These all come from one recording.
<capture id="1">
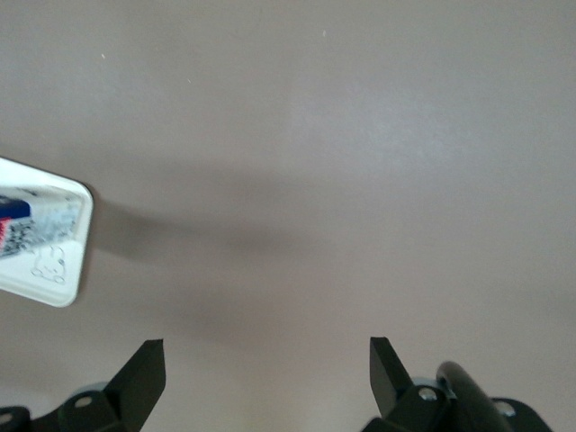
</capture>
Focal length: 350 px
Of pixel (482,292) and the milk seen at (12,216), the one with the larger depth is pixel (482,292).
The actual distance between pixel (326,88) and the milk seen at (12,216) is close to 44 cm.
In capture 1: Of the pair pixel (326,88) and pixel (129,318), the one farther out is pixel (129,318).
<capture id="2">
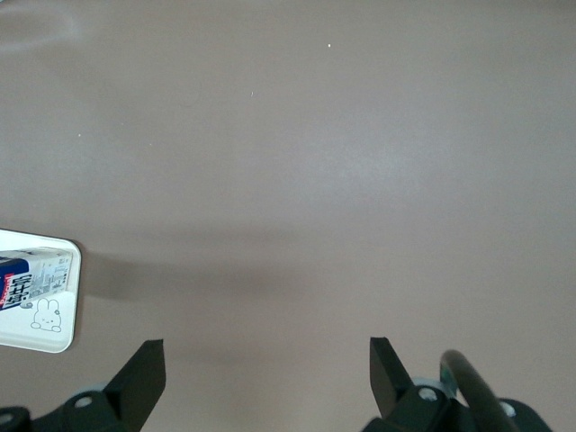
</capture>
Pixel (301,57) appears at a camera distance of 60 cm.
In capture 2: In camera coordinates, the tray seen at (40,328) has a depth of 66 cm.
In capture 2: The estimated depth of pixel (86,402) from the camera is 10 cm.
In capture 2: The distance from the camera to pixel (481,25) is 58 cm.
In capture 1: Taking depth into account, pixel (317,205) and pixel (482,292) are 28 cm apart.
